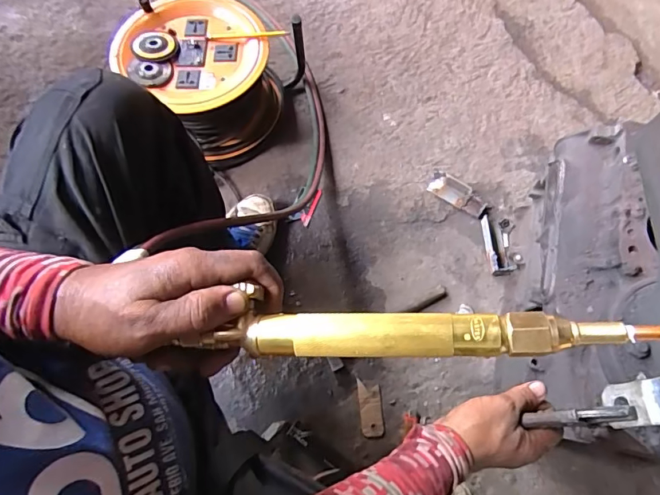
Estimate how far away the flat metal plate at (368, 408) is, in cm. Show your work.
Endpoints: (368, 381), (373, 438)
Physical size ~ 10.3 cm
Apparent size = sqrt((373 - 368)**2 + (438 - 381)**2) = 57 px
Focal length ~ 450 px
Distance from the camera = focal length * physical size / apparent size = 450 * 10.3 / 57 = 81.3 cm
